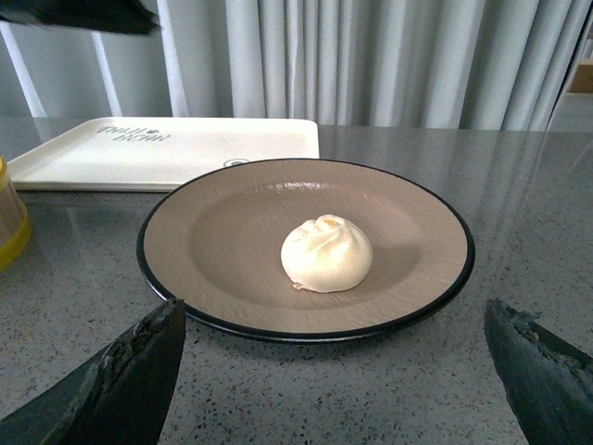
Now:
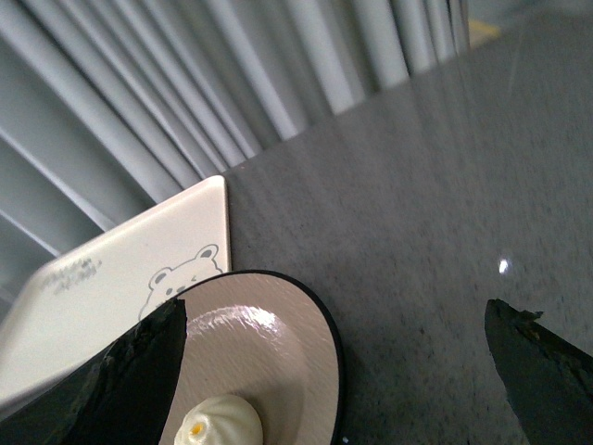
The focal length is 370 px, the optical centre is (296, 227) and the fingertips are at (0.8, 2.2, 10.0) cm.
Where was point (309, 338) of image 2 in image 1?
[428, 219]
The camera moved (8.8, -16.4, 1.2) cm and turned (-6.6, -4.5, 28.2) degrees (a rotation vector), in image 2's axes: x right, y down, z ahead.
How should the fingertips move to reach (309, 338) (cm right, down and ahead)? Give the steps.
Match in image 1: (428, 219)
Lens distortion: small
Without the rotation = (428, 219) rotated by (6.6, 4.5, -28.2) degrees = (432, 105)
Parallax in y = 105 − 338 = -233 px
Pixels from centre = 105 − 227 = -122 px
Depth = (focal length × move down − pixels from centre × move ahead) / parallax = (370 × (-16.4) − (-122) × 1.2) / (-233) = (-6068 − (-146.4)) / (-233) = -5921.6 / (-233) = 25.4 cm
Right of the camera = (x − centre x) × depth / focal length = (309 − 296) × 25.4 / 370 = 0.9 cm
Down from the camera = (y − centre y) × depth / focal length = (338 − 227) × 25.4 / 370 = 7.6 cm
Offset = (right, down, depth) − fingertips = (0.9, 7.6, 25.4) − (0.8, 2.2, 10.0) = (0.1, 5.4, 15.4) cm
Would closing now pinch that exact spot? no
